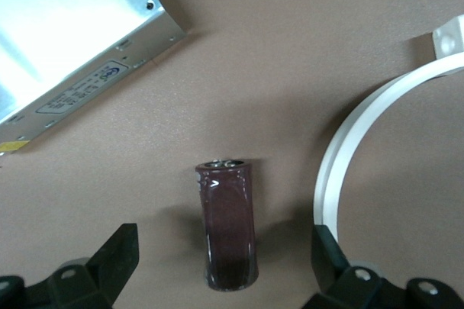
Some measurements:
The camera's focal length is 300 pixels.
If a plan requires the white curved bracket to be right of the gripper in the camera view, is that requirement met?

Yes

If a tool sweeps the dark brown capacitor rightward in the camera image, does the dark brown capacitor get closer to the white curved bracket?

Yes

If this photo were mirrored left to right, would the part of the metal box at <66, 43> end up on the left half?

No

